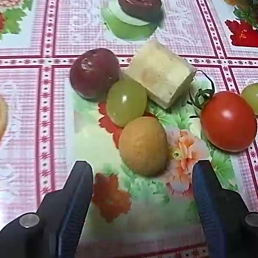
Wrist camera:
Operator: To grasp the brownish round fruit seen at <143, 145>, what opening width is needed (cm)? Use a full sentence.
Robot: The width of the brownish round fruit seen at <143, 145> is 2.5cm.
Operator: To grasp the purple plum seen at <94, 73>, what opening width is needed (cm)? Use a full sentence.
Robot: The width of the purple plum seen at <94, 73> is 2.4cm.
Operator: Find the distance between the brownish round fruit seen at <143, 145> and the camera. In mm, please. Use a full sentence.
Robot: The brownish round fruit seen at <143, 145> lies at roughly 129mm from the camera.
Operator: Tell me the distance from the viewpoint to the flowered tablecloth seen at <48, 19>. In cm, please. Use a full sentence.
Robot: The distance between the lens and the flowered tablecloth seen at <48, 19> is 18.3cm.
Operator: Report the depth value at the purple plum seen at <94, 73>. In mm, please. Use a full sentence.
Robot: The distance between the lens and the purple plum seen at <94, 73> is 143mm.
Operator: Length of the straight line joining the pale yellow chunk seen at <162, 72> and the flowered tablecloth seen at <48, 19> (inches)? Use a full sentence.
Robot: The real-world distance between the pale yellow chunk seen at <162, 72> and the flowered tablecloth seen at <48, 19> is approximately 3.8in.
